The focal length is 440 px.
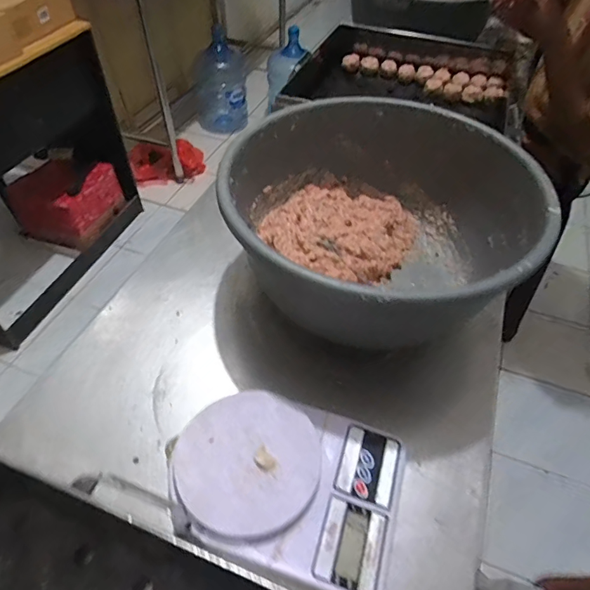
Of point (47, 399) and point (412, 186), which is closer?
point (47, 399)

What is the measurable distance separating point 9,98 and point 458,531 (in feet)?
4.96

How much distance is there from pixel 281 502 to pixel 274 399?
0.323 ft

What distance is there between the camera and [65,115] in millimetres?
1433

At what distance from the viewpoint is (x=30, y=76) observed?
1.29 meters

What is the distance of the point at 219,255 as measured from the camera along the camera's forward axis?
0.64m

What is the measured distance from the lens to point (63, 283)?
5.284 feet

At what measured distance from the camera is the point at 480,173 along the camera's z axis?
1.911 ft

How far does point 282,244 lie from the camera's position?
1.912 ft

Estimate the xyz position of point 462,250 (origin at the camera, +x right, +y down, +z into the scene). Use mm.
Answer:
(238, -63, 619)

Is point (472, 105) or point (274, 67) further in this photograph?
point (274, 67)

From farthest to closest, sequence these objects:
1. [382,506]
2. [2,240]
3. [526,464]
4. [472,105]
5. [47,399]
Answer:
[2,240] → [526,464] → [472,105] → [47,399] → [382,506]

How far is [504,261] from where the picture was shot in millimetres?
538

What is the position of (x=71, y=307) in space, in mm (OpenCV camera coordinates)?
(-781, 43, 1525)

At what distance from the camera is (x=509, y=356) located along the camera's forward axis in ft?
4.76

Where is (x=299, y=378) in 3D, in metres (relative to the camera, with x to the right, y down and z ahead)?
(0.005, 0.102, 0.536)

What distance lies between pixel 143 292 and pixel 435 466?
0.42 meters

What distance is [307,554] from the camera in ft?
1.22

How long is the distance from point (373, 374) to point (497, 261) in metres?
0.22

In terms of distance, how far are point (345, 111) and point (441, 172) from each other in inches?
6.50

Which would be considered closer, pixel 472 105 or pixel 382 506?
pixel 382 506

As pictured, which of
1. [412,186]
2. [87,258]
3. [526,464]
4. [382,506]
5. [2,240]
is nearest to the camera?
[382,506]

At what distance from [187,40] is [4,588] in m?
2.23
